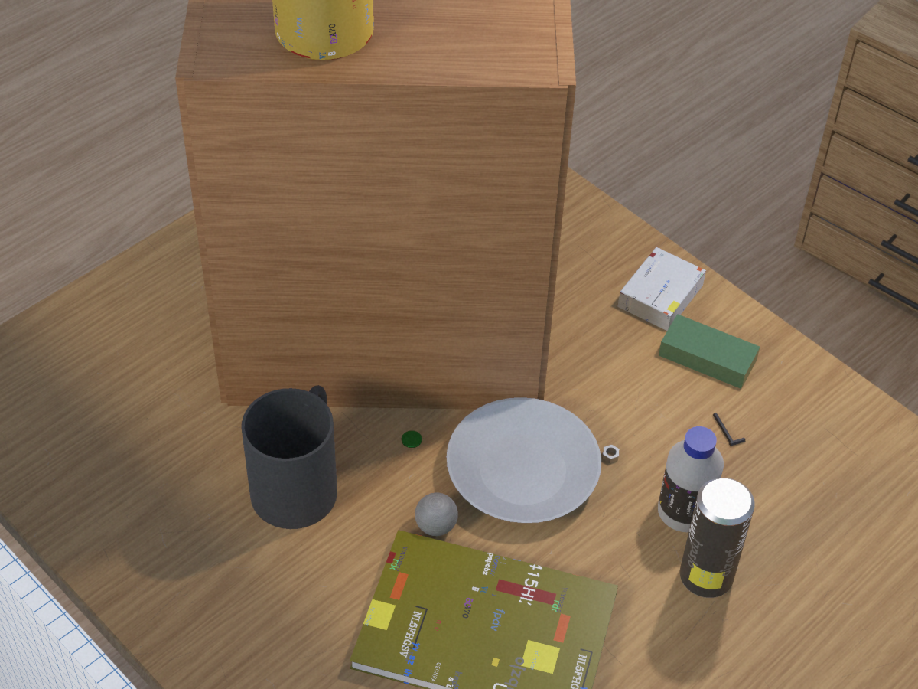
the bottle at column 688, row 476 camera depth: 5.1 ft
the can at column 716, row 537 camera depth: 4.9 ft
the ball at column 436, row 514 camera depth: 5.2 ft
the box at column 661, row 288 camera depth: 5.9 ft
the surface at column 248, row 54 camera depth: 4.6 ft
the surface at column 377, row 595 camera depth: 5.1 ft
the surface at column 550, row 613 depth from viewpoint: 5.1 ft
